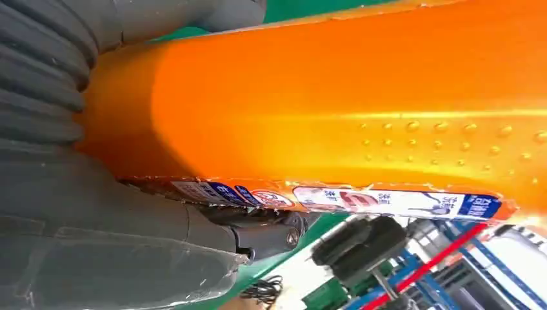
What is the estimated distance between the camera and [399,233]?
2.712ft

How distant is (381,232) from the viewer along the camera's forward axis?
2.673ft

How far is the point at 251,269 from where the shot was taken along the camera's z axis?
2.178 ft

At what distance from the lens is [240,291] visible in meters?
0.714

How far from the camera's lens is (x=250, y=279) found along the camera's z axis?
2.296ft

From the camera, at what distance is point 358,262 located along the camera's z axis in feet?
2.636
